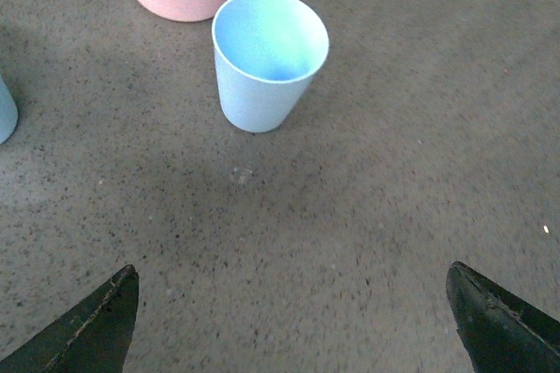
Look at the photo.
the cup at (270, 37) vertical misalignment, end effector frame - Up: 3 cm.
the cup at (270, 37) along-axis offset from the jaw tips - 22 cm.
